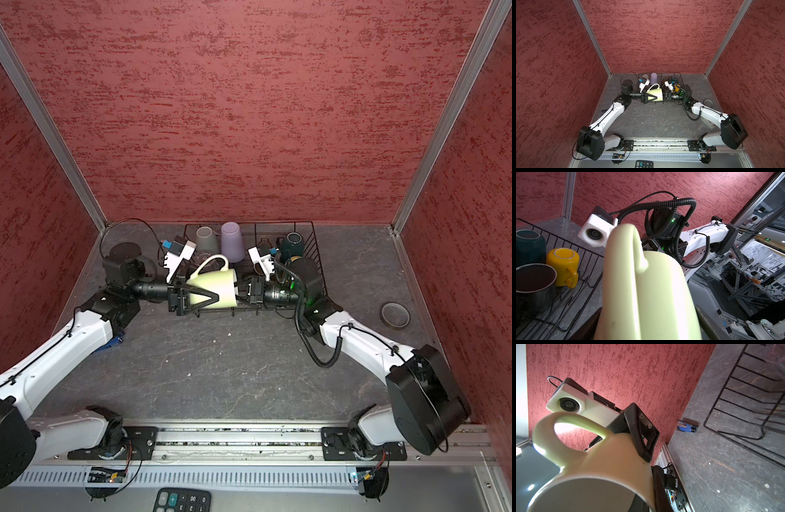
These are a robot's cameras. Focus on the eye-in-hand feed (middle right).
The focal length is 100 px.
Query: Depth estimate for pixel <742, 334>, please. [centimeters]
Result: I'd estimate 66.8 cm.
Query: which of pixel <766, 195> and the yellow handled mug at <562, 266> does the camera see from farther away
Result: That's pixel <766, 195>.
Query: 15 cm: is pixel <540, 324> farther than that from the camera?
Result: Yes.
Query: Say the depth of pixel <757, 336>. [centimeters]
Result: About 72.5 cm from the camera.
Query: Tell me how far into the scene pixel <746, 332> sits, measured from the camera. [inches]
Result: Estimated at 29.6 in.
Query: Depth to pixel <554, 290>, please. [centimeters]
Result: It's roughly 25.9 cm from the lens.
